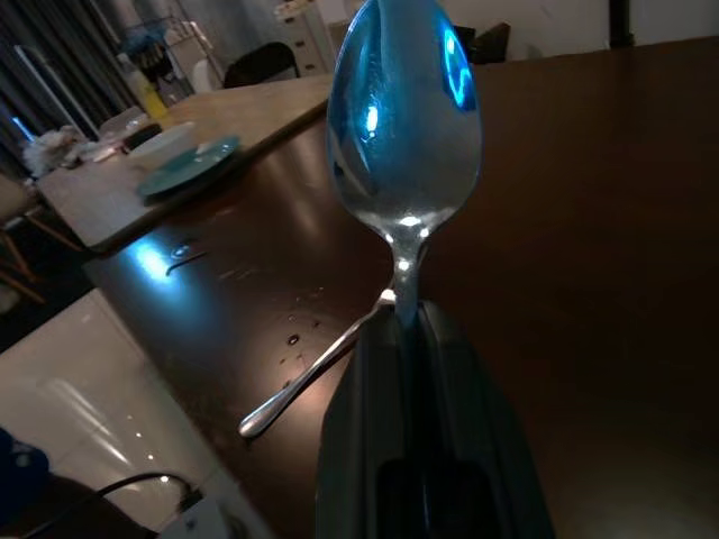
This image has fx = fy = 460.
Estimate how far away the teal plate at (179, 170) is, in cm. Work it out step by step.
True span ≈ 21.2 cm
Endpoints: (137, 192), (238, 141)
Span in pixels = sqrt((238 - 137)^2 + (192 - 141)^2) = 113 px
Depth = focal length * true span / span in pixels = 460 * 21.2 / 113 = 86.3 cm
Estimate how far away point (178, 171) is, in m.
0.85
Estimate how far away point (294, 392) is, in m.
0.33
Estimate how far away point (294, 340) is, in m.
0.38
